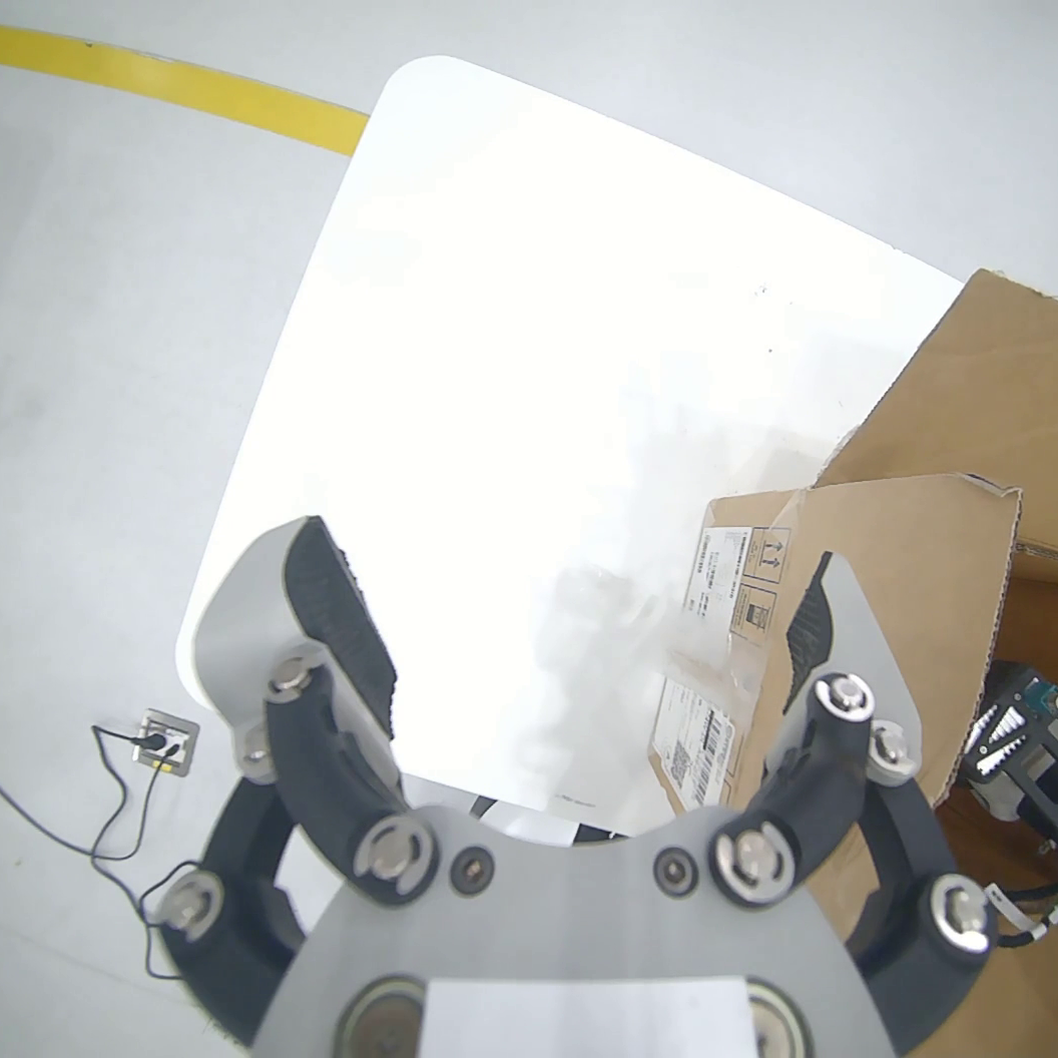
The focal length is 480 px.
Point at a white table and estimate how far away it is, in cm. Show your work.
Location: (476, 352)
Edges: (418, 776), (686, 153)
Span in pixels = √((686 - 418)² + (776 - 153)²) = 678 px
Real span ≈ 59.7 cm
Depth = focal length × real span / span in pixels = 480 × 59.7 / 678 = 42.3 cm
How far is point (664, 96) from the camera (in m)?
1.014
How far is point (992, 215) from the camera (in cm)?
110.5
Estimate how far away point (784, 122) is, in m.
1.044
